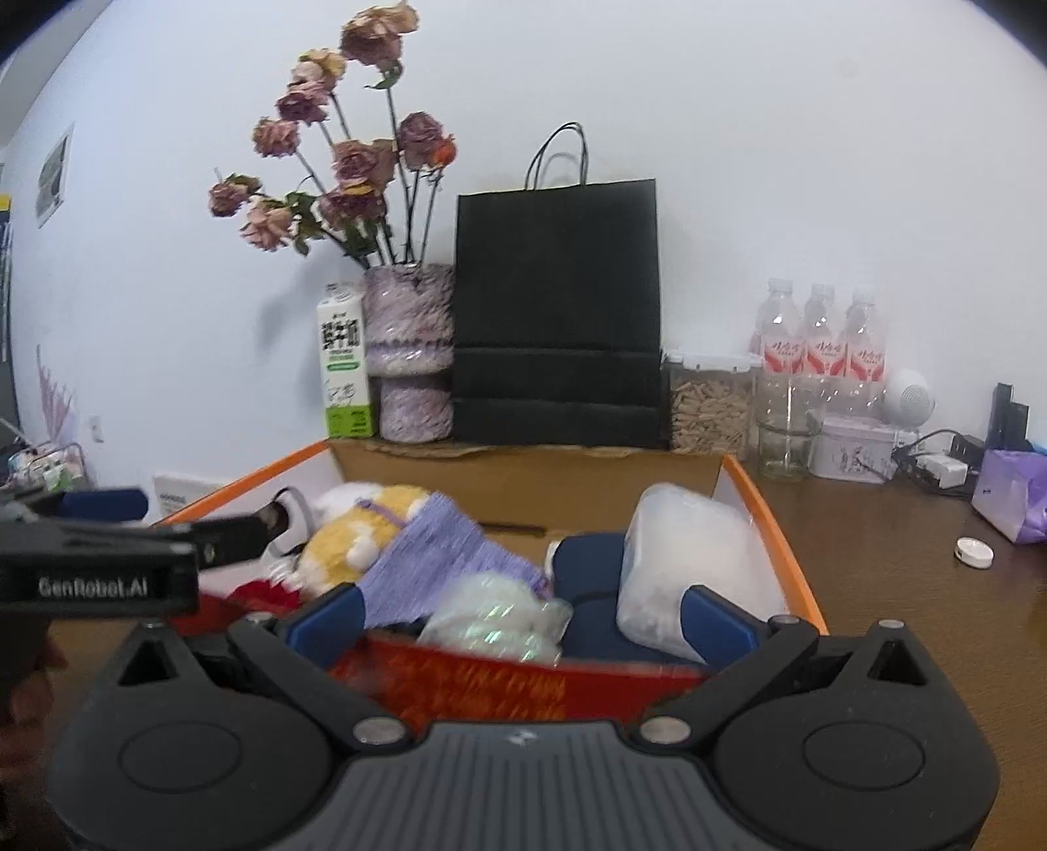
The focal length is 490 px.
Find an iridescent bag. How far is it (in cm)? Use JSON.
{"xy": [491, 613], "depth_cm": 19.1}
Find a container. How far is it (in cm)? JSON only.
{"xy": [674, 563], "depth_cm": 19.5}
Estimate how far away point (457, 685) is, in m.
0.150
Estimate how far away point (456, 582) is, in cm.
20.6
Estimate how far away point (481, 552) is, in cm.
29.8
